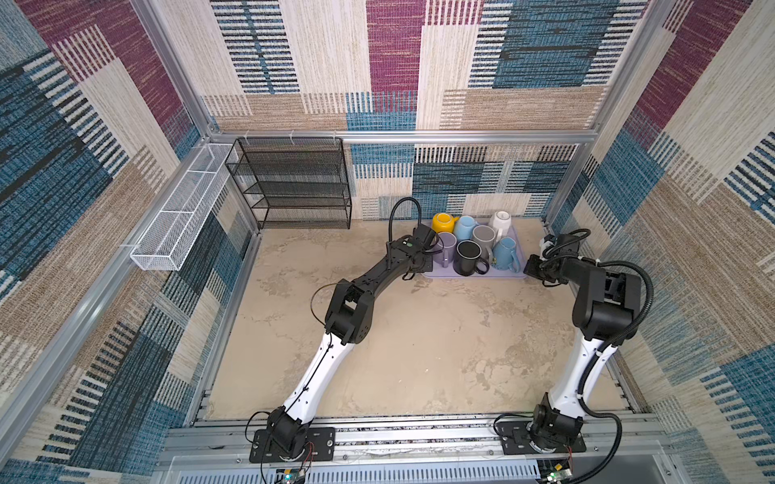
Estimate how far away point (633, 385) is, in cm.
85.7
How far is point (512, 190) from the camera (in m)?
1.172
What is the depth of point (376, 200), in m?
1.200
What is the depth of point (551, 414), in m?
0.656
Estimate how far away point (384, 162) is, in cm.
107.5
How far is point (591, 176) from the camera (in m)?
1.015
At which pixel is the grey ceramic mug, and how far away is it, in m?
(485, 235), 1.030 m
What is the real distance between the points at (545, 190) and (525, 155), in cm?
19.7
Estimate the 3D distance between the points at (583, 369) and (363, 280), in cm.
48.6
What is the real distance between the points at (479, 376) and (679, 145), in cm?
73.4
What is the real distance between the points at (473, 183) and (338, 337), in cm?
77.6
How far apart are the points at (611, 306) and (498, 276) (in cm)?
49.2
